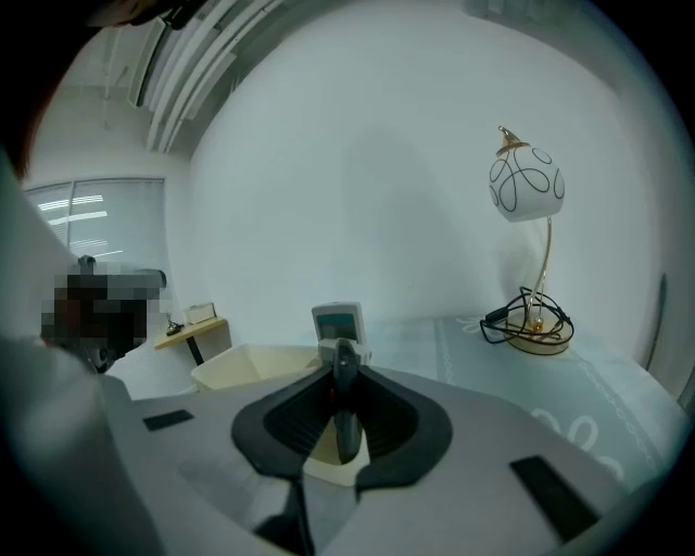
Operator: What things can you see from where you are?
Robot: I can see a lamp, a black cord, a patterned tablecloth, a cream bin, a white device with a screen, a small wooden shelf or table with a box on it, a window and my gripper.
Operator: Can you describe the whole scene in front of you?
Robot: I'm looking over a table with a pale blue-green patterned cloth, set against a plain white wall. A lamp with a swirl-patterned white shade stands on the right with a black cord looped around its base, and a cream-coloured bin sits to the left. My dark gripper is in the foreground, with a white device that has a small screen right by its tips.
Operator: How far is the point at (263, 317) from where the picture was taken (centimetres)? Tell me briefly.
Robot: 85.8 cm from the camera.
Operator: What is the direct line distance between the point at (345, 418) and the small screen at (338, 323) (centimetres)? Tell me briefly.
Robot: Somewhere around 9.7 cm.
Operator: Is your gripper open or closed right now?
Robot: My gripper's fingertips look closed or nearly closed.
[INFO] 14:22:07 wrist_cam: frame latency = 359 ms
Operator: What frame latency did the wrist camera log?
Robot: The log gives a frame latency of 359 ms.
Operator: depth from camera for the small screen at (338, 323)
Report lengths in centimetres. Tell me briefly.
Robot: Estimated at 17.2 cm.
